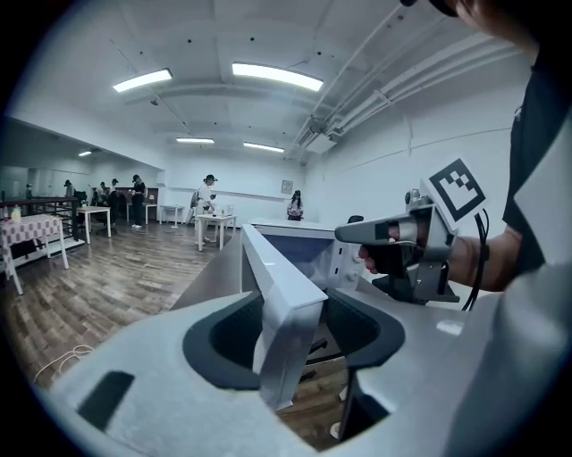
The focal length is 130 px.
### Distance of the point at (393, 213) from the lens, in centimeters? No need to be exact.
172

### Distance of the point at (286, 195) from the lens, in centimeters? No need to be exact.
547

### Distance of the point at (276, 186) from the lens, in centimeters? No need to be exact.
528

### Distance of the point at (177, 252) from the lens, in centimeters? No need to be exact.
222

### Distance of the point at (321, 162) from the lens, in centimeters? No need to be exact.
406

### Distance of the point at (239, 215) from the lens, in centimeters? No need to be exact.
507

